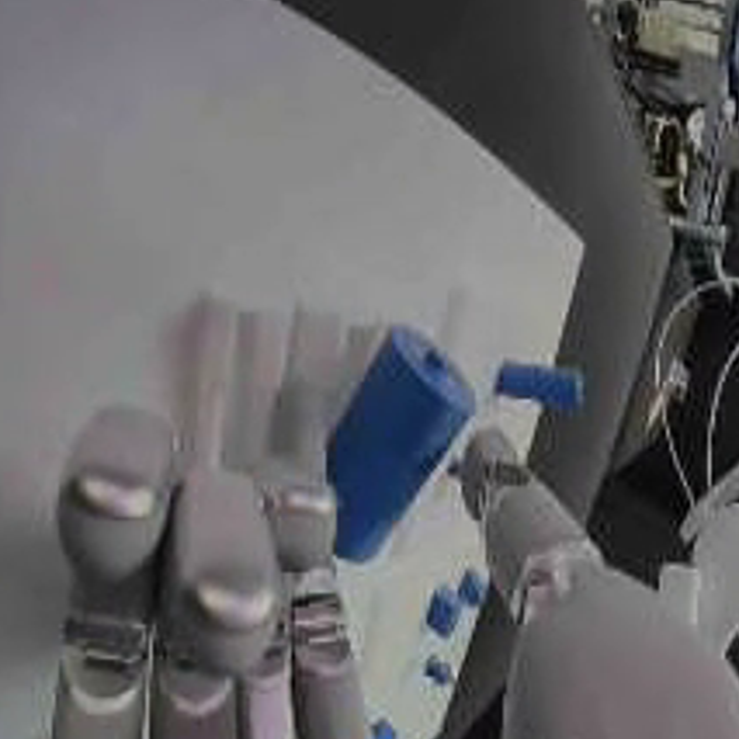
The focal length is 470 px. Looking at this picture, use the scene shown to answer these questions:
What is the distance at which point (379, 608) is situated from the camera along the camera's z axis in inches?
9.26

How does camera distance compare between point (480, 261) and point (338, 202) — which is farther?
point (480, 261)

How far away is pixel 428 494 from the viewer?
0.766 ft

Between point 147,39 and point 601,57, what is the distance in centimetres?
29.1

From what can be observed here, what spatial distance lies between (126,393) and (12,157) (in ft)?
0.178

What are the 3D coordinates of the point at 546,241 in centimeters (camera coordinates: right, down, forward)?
(10.5, -6.5, 27.2)

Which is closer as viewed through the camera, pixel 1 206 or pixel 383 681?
pixel 1 206

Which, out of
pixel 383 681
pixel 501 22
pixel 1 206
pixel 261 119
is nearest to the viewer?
pixel 1 206

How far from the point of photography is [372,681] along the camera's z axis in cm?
25.1

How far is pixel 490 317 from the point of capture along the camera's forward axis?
24.1cm

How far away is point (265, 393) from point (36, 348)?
70 mm

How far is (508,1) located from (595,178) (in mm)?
156

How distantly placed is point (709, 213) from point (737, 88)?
1.003 ft

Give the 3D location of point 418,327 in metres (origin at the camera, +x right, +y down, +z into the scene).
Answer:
(0.020, -0.014, 0.197)

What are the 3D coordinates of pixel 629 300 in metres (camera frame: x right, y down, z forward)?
(0.285, -0.073, 0.478)

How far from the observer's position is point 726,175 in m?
1.030

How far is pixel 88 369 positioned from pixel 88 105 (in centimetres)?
5.0

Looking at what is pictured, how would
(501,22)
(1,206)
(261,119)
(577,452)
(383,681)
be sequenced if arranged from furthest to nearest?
(577,452) → (383,681) → (501,22) → (261,119) → (1,206)

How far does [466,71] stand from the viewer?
187 mm

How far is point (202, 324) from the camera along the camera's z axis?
127 mm

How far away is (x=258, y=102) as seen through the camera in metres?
0.125

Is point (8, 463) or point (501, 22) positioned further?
point (501, 22)

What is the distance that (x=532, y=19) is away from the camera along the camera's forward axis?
0.694 feet
